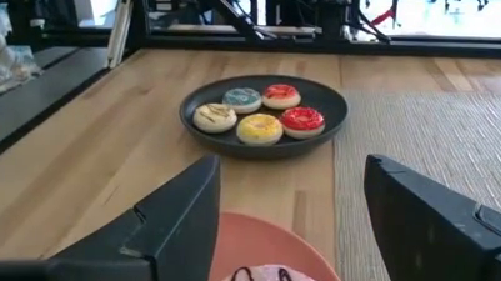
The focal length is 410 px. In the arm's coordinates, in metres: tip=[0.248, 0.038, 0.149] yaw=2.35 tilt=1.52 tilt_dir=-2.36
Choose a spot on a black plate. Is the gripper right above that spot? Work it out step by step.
Black plate: pixel (321, 98)
Going straight down, the gripper lands: below the image
Offset right in the image ≈ 0.057 m
Offset up in the image ≈ 0.382 m
Image right, in the arm's axes = (cos(yaw), sin(yaw)) = (cos(2.35), sin(2.35)) = (-0.703, 0.711)
Image up, in the arm's axes = (-sin(yaw), cos(yaw)) = (-0.711, -0.703)
Move = offset right × image right + offset up × image up = 0.057 × (-0.703, 0.711) + 0.382 × (-0.711, -0.703) = (-0.312, -0.228) m
New position = tip + move = (0.248, 0.038) + (-0.312, -0.228) = (-0.064, -0.190) m
Length of the move = √((-0.312)² + (-0.228)²) = 0.386 m
Lined up (within 0.02 m)? 0.386 ≥ 0.02, so no
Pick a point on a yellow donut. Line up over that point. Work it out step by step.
Yellow donut: pixel (260, 130)
Going straight down, the gripper lands: below the image
Offset right in the image ≈ -0.019 m
Offset up in the image ≈ 0.291 m
Image right, in the arm's axes = (cos(yaw), sin(yaw)) = (cos(2.35), sin(2.35)) = (-0.703, 0.711)
Image up, in the arm's axes = (-sin(yaw), cos(yaw)) = (-0.711, -0.703)
Move = offset right × image right + offset up × image up = -0.019 × (-0.703, 0.711) + 0.291 × (-0.711, -0.703) = (-0.194, -0.218) m
New position = tip + move = (0.248, 0.038) + (-0.194, -0.218) = (0.054, -0.180) m
Length of the move = √((-0.194)² + (-0.218)²) = 0.292 m
Lined up to begin with (within 0.02 m)? 0.292 ≥ 0.02, so no
